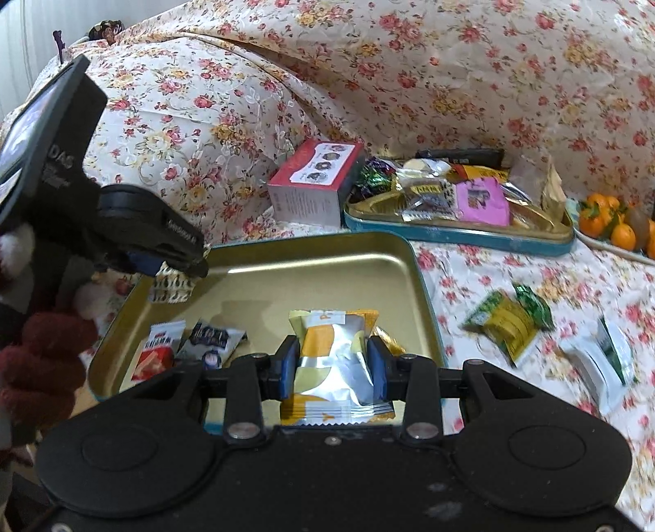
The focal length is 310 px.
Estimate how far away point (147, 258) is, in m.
0.22
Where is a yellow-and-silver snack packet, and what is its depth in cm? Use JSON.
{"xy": [334, 356], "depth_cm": 12.6}
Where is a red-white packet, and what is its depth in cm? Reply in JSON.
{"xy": [158, 348], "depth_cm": 25.0}
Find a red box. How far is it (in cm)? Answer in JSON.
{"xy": [315, 184], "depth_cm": 37.3}
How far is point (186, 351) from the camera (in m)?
0.23
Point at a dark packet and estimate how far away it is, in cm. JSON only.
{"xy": [211, 340], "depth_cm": 24.3}
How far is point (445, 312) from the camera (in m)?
0.27
